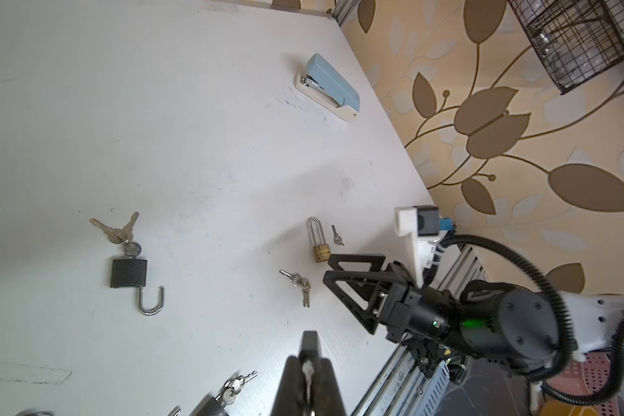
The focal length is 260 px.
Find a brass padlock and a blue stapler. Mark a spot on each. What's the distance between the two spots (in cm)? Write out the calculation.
Brass padlock: at (322, 246), depth ≈ 43.3 cm
Blue stapler: at (320, 81), depth ≈ 51.5 cm
Difference across the image ≈ 30.6 cm
Depth difference = 51.5 − 43.3 = 8.2 cm
Total distance = √(difference across the image² + depth difference²) = √(30.6² + 8.2²) = 31.7 cm
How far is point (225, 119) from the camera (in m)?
0.418
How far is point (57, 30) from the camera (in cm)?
32.4
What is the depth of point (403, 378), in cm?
45.3
